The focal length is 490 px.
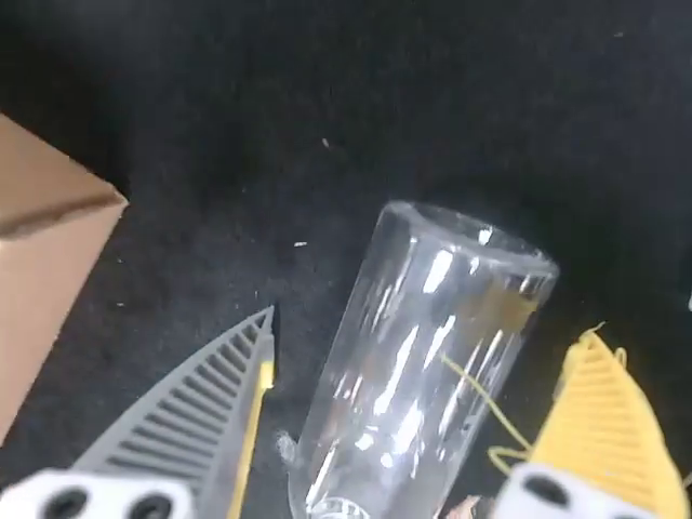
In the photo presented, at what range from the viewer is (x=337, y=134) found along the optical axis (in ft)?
0.456

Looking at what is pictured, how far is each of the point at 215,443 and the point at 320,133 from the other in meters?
0.087

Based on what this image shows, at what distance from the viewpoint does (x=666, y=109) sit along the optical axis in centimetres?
12.6

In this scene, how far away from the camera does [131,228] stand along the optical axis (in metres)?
0.155

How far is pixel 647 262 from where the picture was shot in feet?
0.443

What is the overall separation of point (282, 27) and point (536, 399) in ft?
0.427

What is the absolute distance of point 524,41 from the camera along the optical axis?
12.7cm

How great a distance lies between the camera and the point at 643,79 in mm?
125

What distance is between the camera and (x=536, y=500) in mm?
71

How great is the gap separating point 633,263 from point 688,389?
0.042 metres

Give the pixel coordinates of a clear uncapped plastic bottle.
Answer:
(434, 346)

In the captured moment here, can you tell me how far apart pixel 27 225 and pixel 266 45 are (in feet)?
0.250

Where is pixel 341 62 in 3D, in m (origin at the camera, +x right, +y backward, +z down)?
(0.002, -0.135, -0.052)

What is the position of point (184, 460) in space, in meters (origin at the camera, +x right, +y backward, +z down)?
(-0.025, -0.083, 0.035)

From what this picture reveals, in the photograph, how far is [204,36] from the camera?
0.139m
